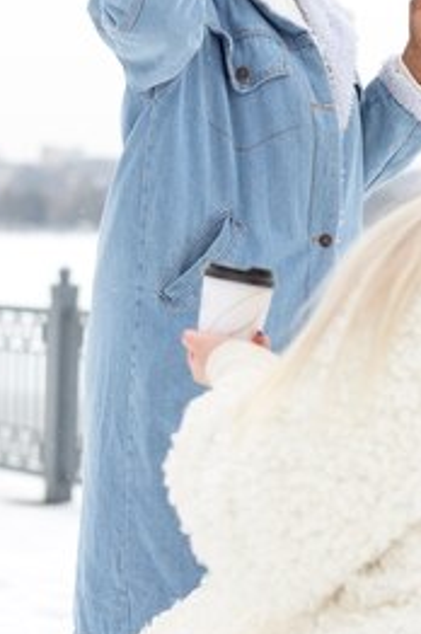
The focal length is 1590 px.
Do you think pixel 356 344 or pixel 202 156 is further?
pixel 202 156

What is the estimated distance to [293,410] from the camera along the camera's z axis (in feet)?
4.17

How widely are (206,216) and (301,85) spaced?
0.21 meters

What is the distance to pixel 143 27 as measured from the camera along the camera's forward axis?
1753 millimetres

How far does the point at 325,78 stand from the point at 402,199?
0.66m

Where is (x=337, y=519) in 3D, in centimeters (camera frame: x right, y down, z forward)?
(10, 16, 124)

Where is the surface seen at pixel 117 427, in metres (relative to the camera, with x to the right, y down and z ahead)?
(-0.11, 0.13, 1.92)

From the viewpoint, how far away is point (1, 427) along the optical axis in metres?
7.49

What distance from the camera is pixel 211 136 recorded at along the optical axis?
191cm

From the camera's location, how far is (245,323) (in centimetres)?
147

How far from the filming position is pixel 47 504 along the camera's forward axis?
23.0ft

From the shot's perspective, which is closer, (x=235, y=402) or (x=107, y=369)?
(x=235, y=402)

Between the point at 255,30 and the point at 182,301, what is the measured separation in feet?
1.14

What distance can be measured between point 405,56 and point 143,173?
1.51 feet

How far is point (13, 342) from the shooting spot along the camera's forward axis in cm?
737

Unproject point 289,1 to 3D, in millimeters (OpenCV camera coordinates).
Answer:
(99, -400, 1999)

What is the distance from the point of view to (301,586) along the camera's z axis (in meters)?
1.28

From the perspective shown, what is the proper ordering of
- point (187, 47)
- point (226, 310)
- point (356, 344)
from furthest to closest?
point (187, 47)
point (226, 310)
point (356, 344)

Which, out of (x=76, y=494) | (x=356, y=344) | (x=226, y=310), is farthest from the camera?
(x=76, y=494)

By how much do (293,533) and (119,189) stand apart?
754mm

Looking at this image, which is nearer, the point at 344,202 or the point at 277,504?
the point at 277,504

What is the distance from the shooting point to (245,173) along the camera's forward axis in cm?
193

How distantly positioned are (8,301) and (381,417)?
6.28m
